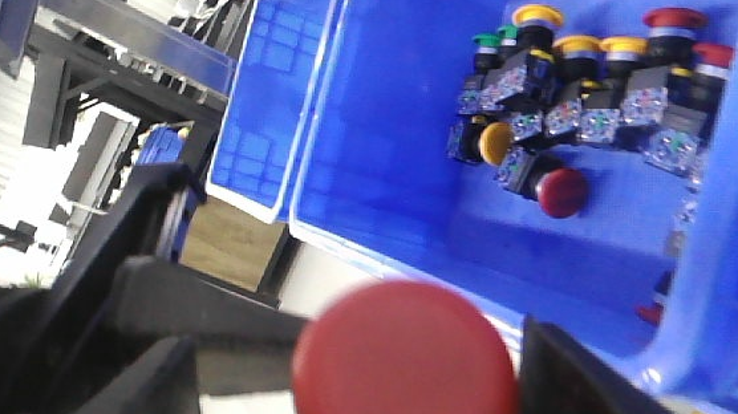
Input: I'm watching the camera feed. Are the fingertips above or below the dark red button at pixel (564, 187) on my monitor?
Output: below
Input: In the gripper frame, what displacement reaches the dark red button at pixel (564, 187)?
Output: right 15.7 cm, down 9.0 cm, forward 35.8 cm
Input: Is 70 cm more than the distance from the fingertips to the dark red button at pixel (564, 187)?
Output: yes
